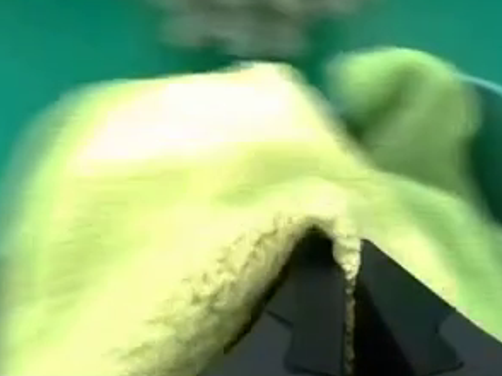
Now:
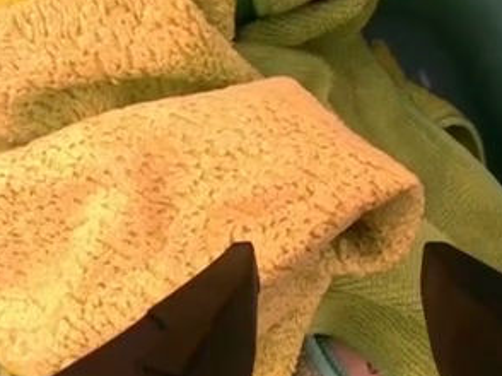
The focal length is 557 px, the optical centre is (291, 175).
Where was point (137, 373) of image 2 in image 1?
on the gripper
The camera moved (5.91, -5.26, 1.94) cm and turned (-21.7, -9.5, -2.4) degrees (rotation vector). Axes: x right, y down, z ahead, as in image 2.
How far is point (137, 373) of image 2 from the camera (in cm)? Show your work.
In image 1: it moves with the camera, so can't triangulate
Depth ≈ 5.9 cm
